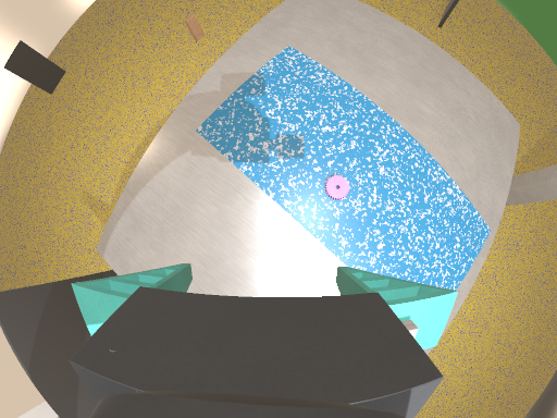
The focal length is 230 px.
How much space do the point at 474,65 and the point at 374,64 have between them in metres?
1.90

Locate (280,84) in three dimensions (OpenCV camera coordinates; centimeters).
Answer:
(0.3, -24.7, 40.4)

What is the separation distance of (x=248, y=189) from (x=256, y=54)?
11.92 inches

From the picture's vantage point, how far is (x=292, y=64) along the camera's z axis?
0.41 meters

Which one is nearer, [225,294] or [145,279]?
[145,279]

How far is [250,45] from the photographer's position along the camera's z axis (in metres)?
0.42

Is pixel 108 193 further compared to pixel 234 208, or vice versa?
pixel 108 193

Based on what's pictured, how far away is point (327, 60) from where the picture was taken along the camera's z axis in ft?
1.32

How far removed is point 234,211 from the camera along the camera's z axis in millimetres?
392

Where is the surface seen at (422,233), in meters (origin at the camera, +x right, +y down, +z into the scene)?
(0.269, 0.046, 0.364)

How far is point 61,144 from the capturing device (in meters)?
1.37

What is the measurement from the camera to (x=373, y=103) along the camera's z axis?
15.26 inches

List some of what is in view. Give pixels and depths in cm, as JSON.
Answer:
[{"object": "gear", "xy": [339, 184], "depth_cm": 36.9}]

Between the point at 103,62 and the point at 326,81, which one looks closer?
the point at 326,81

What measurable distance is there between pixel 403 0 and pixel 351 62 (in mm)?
2081

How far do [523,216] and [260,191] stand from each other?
2.08m

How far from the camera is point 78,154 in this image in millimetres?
1331

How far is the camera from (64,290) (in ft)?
1.07
